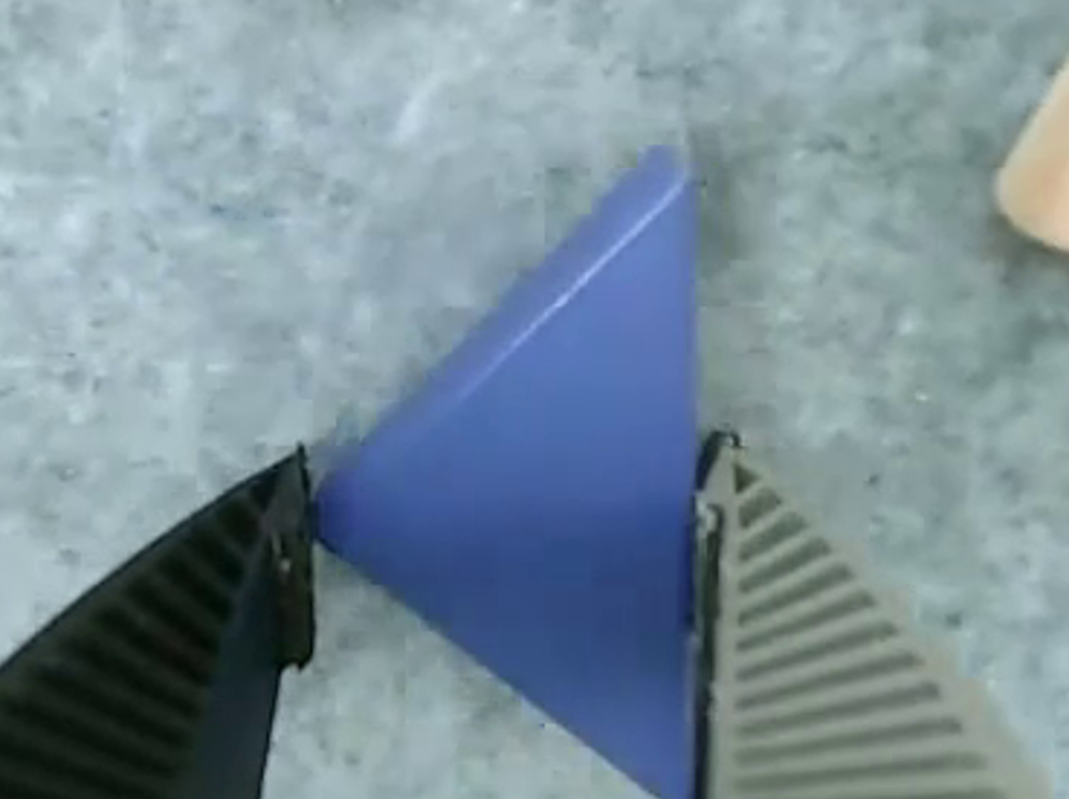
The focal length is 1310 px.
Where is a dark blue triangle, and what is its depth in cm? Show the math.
Location: (563, 482)
Edge pixels: (329, 473), (697, 482)
Apparent span = sqrt((697 - 329)^2 + (482 - 473)^2) = 368 px
Real span ≈ 3.3 cm
Depth = focal length * real span / apparent span = 1310 * 3.3 / 368 = 11.7 cm
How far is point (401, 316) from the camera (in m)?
0.115
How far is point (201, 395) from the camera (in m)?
0.118
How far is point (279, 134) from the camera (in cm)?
10.6
